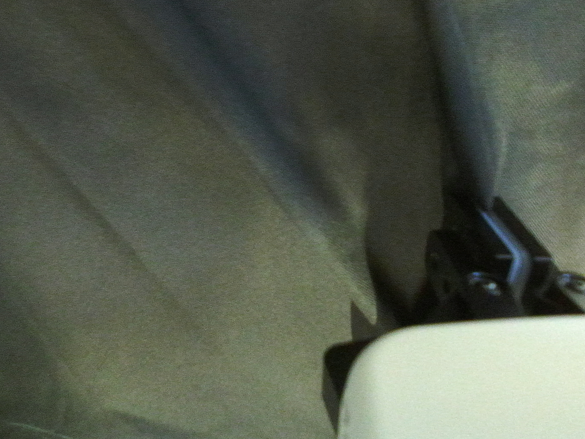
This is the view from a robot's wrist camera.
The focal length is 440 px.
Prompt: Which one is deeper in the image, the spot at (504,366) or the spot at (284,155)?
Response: That would be the spot at (284,155).

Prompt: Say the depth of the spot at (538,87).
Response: That's 6.3in.

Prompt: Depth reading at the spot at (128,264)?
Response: Close to 8.1in.

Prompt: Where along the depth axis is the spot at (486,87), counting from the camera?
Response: 6.2in from the camera.

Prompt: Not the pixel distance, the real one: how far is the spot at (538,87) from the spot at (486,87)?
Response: Somewhere around 0.7in.

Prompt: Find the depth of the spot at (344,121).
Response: I'd say 6.6in.

